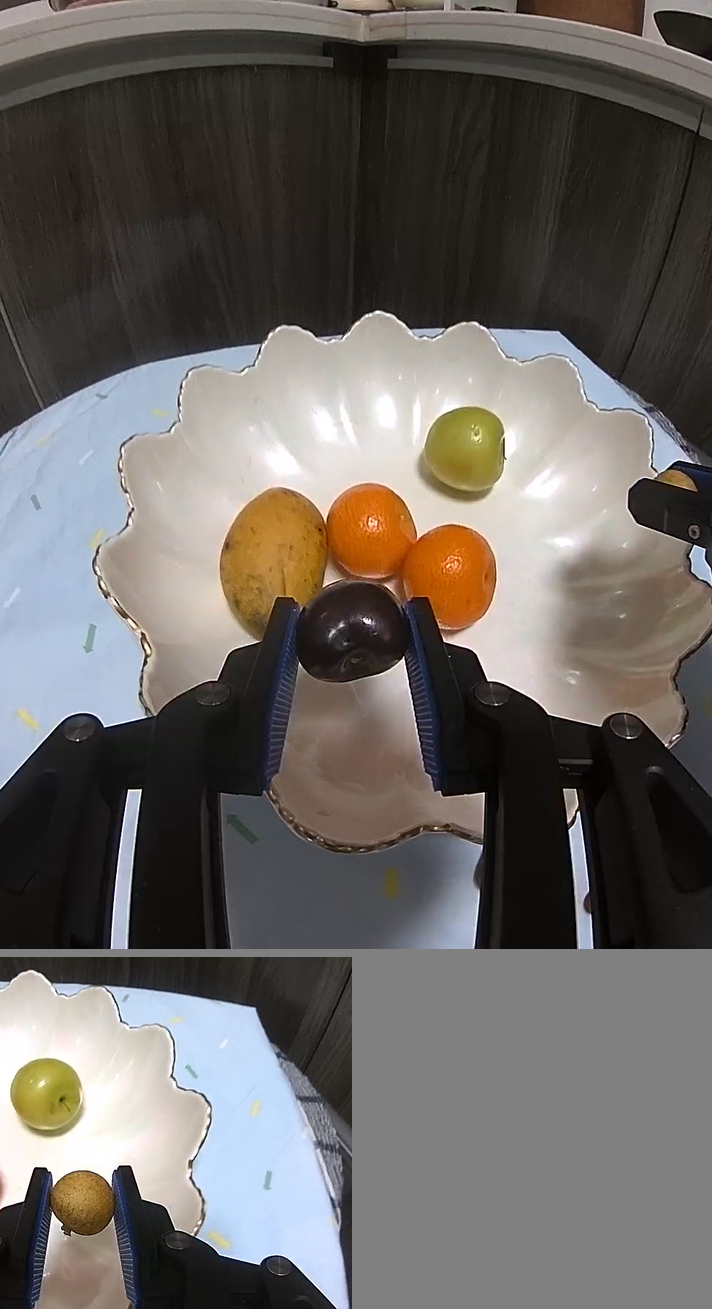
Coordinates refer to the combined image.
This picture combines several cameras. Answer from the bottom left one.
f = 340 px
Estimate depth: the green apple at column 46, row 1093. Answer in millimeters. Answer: The camera is 198 millimeters from the green apple at column 46, row 1093.
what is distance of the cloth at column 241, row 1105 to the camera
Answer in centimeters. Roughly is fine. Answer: It's roughly 28 centimeters from the lens.
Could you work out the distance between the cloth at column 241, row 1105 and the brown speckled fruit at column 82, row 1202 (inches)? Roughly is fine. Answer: About 8 inches, straight-line.
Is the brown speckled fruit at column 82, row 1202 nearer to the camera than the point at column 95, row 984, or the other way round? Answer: Closer: the brown speckled fruit at column 82, row 1202
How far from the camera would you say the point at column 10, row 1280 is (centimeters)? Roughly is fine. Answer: It's 6 centimeters away.
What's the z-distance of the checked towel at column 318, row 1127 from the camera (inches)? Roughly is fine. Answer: It's 11 inches away.
